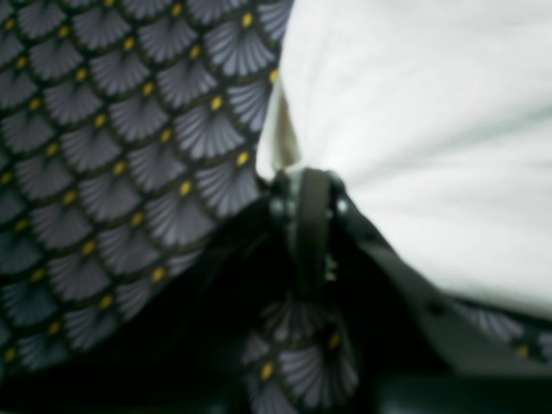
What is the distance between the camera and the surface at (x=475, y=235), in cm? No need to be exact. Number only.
10
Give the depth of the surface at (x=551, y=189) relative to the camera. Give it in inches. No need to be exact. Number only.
4
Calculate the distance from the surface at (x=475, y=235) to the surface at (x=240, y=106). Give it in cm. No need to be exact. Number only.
10
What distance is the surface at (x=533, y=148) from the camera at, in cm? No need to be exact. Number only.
10
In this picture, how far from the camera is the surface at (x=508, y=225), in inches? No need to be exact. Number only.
4
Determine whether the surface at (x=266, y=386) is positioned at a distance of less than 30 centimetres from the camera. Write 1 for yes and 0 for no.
1
